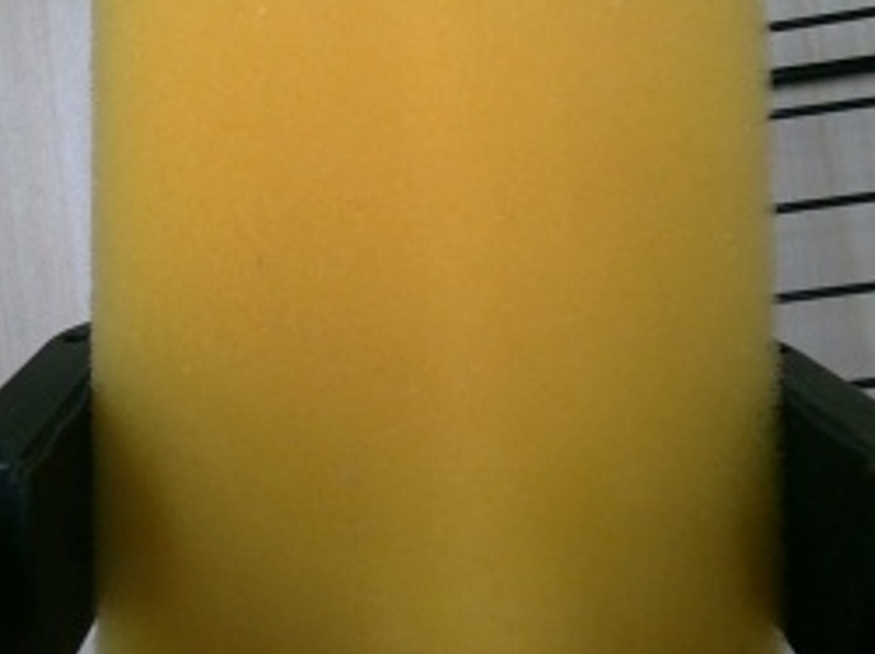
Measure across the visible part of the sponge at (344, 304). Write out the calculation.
True size ≈ 6.6 cm
Edges: (96, 304), (764, 304)
Size in pixels = 764 − 96 = 668 px
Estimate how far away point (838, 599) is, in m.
0.069
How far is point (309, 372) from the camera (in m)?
0.068
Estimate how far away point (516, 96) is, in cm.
6.6
